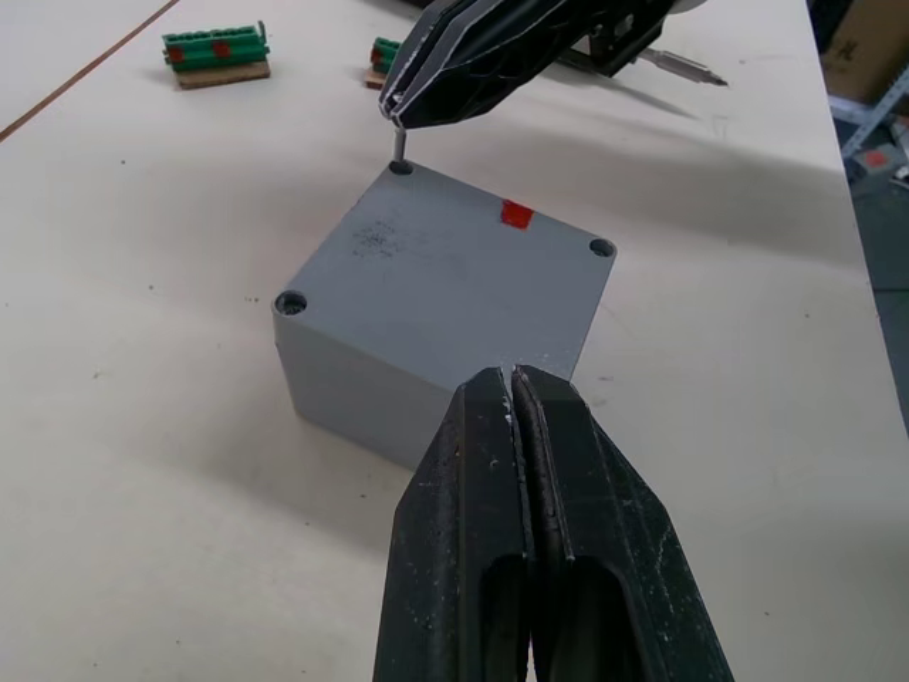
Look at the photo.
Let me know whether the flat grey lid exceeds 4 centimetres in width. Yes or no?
Yes

